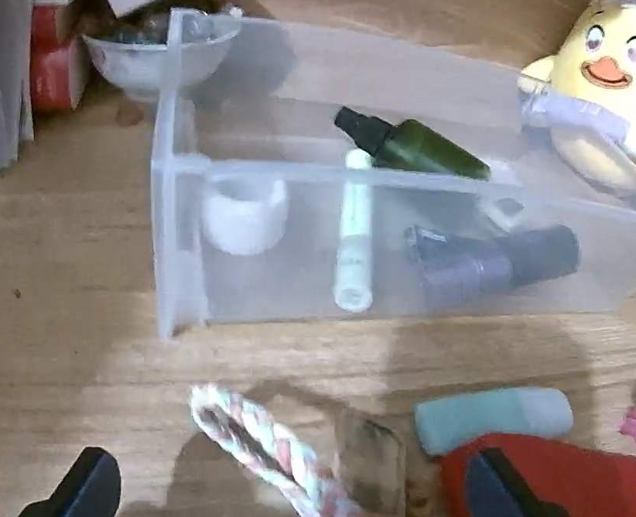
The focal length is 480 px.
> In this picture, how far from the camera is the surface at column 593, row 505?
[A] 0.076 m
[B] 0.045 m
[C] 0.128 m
C
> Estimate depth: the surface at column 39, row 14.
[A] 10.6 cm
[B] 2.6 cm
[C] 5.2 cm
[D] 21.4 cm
D
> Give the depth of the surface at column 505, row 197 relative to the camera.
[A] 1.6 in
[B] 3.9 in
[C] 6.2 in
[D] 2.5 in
C
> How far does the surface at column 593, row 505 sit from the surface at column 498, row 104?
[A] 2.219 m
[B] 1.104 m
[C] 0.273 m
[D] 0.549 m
C
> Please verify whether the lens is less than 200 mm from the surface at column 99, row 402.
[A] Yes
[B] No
A
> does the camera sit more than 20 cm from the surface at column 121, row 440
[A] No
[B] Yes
A
